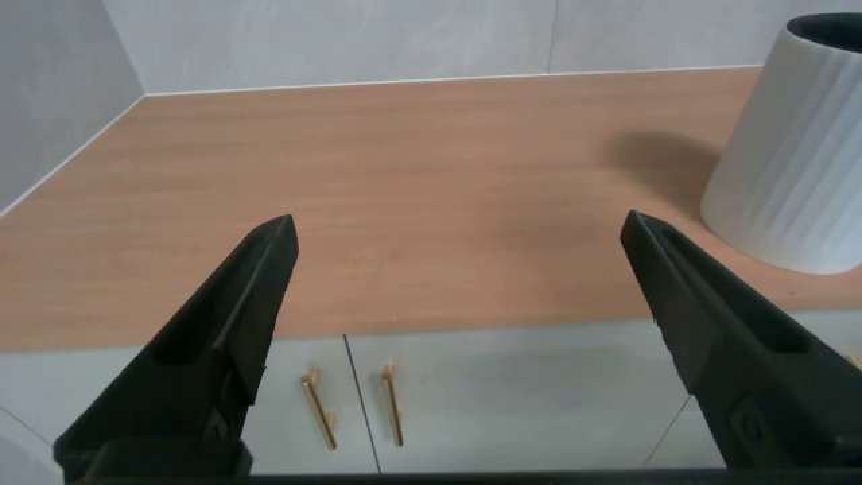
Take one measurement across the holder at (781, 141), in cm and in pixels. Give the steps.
Actual size ~ 22.1 cm
Endpoints: (781, 31), (781, 267)
Apparent size = 267 - 31 = 236 px
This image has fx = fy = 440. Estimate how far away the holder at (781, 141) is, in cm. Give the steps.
Distance from the camera = focal length * actual size / apparent size = 440 * 22.1 / 236 = 41.2 cm
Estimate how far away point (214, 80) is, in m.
0.837
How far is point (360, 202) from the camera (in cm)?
54.9
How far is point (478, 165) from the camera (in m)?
0.610
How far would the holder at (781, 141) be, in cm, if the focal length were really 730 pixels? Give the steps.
Distance from the camera = focal length * actual size / apparent size = 730 * 22.1 / 236 = 68.4 cm
